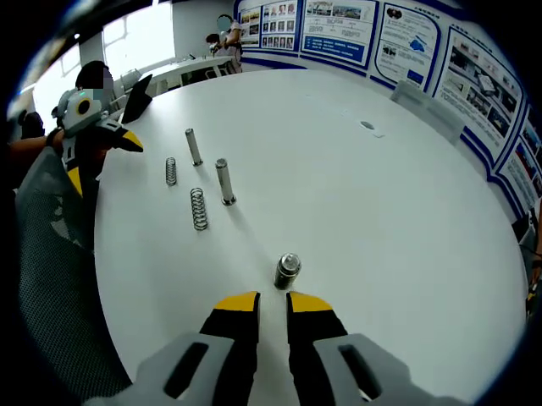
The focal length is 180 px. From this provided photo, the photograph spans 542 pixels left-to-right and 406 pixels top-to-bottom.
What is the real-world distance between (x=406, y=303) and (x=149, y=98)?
90.6 cm

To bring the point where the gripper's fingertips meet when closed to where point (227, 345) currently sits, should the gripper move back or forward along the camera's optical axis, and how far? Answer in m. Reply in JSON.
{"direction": "back", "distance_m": 0.073}

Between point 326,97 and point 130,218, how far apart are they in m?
0.58

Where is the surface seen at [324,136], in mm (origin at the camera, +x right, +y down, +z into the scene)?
(95, -135, 307)

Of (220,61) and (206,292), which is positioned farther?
(220,61)

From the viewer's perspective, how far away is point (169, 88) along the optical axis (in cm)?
282.3

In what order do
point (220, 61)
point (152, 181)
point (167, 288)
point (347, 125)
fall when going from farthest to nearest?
point (220, 61), point (347, 125), point (152, 181), point (167, 288)

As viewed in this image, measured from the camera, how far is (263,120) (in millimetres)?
332

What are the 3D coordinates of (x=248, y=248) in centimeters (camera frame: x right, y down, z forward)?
(-2.5, 3.9, 17.2)

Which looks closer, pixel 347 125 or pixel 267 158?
pixel 267 158

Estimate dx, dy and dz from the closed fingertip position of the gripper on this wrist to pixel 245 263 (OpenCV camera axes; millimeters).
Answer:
(-32, -10, 37)

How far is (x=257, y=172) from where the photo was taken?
0.773 ft

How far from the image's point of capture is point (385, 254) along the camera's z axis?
0.17 metres

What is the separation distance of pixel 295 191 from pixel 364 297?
146mm

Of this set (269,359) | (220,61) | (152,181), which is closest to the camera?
(269,359)

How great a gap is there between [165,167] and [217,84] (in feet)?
1.68

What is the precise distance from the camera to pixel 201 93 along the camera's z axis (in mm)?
469

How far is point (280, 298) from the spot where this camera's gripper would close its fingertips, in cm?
2.6

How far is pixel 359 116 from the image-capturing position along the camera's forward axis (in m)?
0.40

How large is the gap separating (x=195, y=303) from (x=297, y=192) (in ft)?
0.55

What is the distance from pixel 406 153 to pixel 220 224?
40.8 centimetres

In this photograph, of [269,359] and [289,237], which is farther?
[289,237]

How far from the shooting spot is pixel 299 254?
17.1 centimetres

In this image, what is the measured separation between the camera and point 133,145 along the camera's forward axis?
19.9cm

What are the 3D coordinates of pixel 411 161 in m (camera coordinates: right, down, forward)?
(0.300, -0.105, 0.298)

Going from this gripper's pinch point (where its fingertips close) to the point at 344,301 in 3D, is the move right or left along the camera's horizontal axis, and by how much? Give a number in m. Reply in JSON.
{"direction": "right", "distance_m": 0.061}

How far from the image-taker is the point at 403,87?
0.58m
